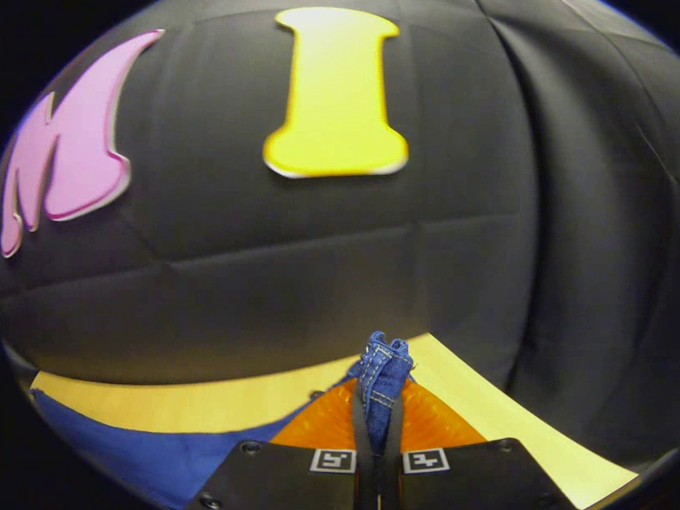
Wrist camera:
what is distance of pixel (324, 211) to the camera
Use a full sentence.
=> Looking through the camera, pixel (324, 211) is about 33.4 centimetres away.
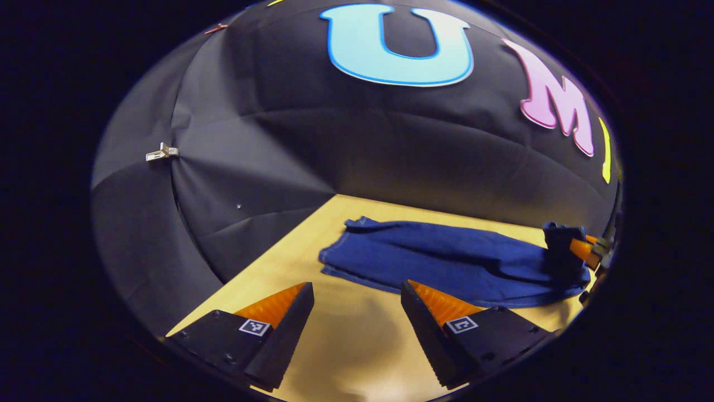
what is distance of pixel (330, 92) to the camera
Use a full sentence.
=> Looking through the camera, pixel (330, 92) is about 30.9 centimetres away.
